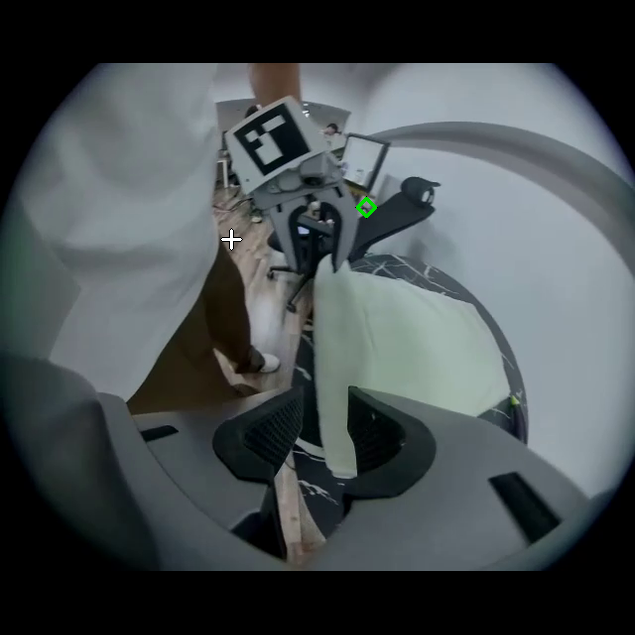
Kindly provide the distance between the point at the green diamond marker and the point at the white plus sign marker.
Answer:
approx. 1.64 m
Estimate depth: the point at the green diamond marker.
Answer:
approx. 1.59 m
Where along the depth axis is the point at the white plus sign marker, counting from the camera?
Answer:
approx. 1.39 m
